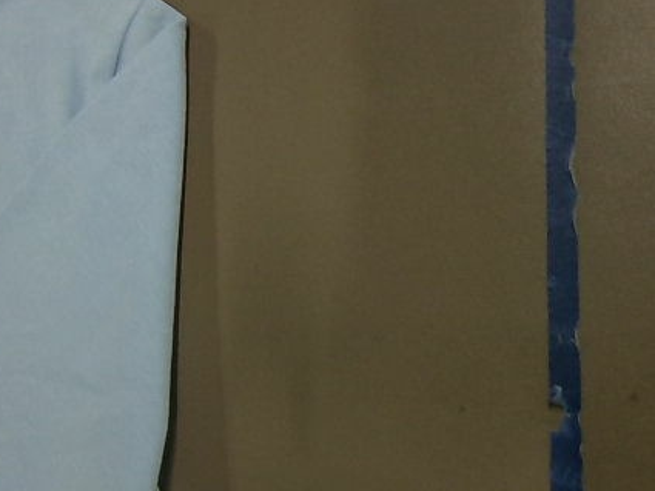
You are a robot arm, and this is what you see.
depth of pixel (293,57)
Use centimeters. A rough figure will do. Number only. 29
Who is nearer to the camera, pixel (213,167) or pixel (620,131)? pixel (620,131)
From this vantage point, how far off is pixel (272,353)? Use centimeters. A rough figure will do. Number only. 26
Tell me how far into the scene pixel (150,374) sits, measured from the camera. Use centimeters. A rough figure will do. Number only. 28
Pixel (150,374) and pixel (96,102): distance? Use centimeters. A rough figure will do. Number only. 12
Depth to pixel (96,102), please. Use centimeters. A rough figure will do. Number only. 31
